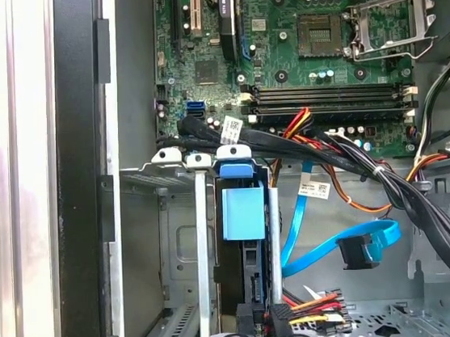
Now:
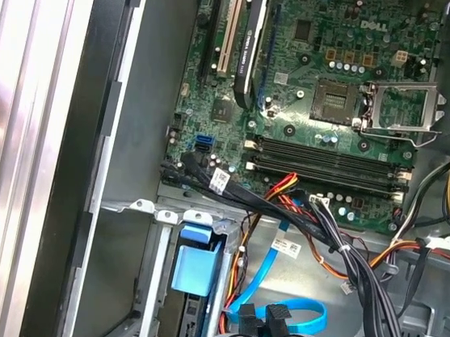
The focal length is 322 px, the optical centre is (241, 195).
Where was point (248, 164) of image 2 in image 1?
[250, 117]
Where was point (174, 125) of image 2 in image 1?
[160, 98]
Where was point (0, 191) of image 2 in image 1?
out of view
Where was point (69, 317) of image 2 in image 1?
[114, 302]
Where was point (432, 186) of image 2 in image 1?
[438, 98]
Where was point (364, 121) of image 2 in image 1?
[355, 48]
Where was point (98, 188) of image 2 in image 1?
[111, 145]
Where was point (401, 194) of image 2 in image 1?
[412, 109]
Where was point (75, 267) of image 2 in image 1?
[107, 242]
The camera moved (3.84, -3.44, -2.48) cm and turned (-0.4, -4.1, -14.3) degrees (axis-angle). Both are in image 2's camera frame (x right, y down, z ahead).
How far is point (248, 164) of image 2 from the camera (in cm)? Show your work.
Match in image 1: (250, 117)
Lens distortion: small
Corrected for the turn = (250, 117) rotated by (0.4, 4.1, 14.3) degrees = (292, 122)
Parallax in x = 292 - 248 = 44 px
Pixels from centre = 292 - 241 = 51 px
Depth = (focal length · move right - pixels from centre · move ahead) / parallax = (322 · 3.84 - 51 · (-2.48)) / 44 = (1236.48 - (-126.48)) / 44 = 1362.96 / 44 = 31.0 cm
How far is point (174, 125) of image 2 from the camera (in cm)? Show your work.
Match in image 1: (160, 98)
Lens distortion: small
Corrected for the turn = (160, 98) rotated by (0.4, 4.1, 14.3) degrees = (210, 83)
Parallax in y = 83 - 125 = -42 px
Pixels from centre = 83 - 195 = -112 px
Depth = (focal length · move down - pixels from centre · move ahead) / parallax = (322 · (-3.44) - (-112) · (-2.48)) / (-42) = (-1107.68 - 277.76) / (-42) = -1385.44 / (-42) = 33.0 cm
